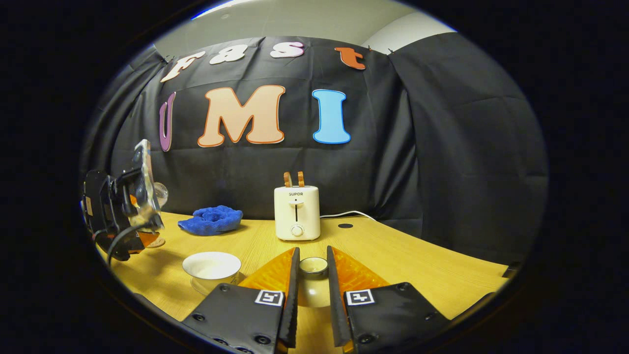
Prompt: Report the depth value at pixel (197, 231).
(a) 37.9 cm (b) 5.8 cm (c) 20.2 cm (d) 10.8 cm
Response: (a) 37.9 cm

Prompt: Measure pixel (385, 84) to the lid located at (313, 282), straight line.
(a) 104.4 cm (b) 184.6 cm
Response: (a) 104.4 cm

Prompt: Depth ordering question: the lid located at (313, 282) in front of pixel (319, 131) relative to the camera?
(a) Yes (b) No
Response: (a) Yes

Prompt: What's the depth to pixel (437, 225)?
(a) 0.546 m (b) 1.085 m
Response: (a) 0.546 m

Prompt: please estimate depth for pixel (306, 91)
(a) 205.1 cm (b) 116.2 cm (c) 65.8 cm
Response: (c) 65.8 cm

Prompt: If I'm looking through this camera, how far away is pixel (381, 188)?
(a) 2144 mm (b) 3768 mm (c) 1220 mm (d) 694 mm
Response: (d) 694 mm

